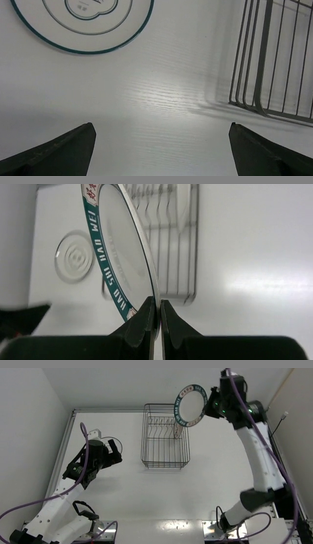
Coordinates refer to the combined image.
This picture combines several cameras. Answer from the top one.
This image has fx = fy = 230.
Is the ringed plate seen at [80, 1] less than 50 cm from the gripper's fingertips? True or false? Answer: true
